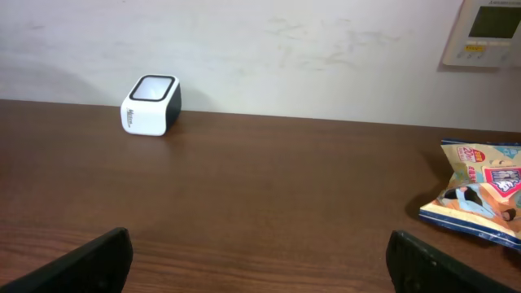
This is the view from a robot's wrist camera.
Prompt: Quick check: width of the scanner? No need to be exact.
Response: around 119 millimetres

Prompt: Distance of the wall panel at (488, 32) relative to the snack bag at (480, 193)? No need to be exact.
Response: around 373 millimetres

